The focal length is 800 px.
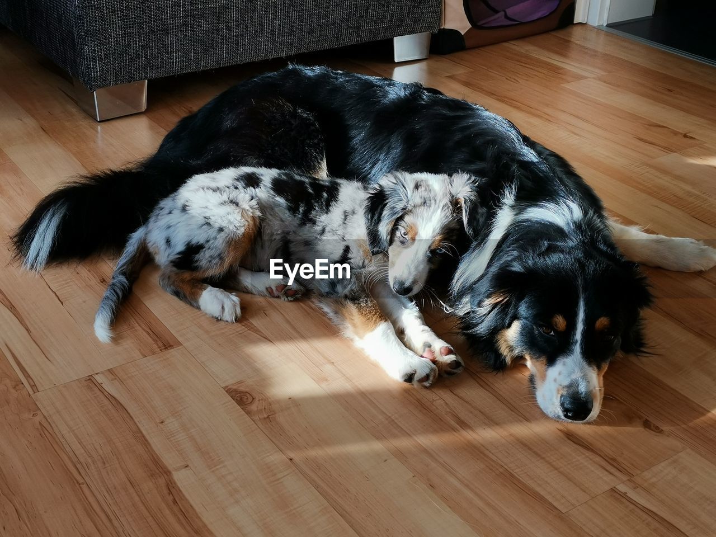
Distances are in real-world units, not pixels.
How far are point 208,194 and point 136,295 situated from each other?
1.13 ft

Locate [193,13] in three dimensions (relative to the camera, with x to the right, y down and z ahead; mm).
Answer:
(-670, -1036, 3248)

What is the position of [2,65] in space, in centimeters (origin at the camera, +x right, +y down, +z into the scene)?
(-169, -97, 381)

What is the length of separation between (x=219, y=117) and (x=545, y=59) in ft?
6.83

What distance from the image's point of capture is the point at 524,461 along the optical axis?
5.57 ft

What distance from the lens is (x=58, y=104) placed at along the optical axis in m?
3.43

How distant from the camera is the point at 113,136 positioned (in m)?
3.16

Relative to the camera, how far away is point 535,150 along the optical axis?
233cm

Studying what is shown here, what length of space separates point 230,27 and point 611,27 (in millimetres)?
2371

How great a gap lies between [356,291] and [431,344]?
27cm

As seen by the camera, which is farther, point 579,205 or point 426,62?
point 426,62

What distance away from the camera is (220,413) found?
5.93ft

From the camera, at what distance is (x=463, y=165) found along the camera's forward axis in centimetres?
230

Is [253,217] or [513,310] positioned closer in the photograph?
[513,310]

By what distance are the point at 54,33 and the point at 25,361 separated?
1818mm

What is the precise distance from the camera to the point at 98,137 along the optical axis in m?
3.15

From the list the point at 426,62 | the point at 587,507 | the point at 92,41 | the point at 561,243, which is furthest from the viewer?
the point at 426,62

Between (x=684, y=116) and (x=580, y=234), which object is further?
(x=684, y=116)

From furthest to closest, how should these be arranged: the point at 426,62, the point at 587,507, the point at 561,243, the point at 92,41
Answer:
the point at 426,62 > the point at 92,41 > the point at 561,243 > the point at 587,507

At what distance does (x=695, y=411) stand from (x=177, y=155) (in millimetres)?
1772

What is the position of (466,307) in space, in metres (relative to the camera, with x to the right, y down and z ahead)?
(0.28, 0.10, 2.06)

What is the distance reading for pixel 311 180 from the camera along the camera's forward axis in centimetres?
231

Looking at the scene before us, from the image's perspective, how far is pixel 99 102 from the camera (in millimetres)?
3262
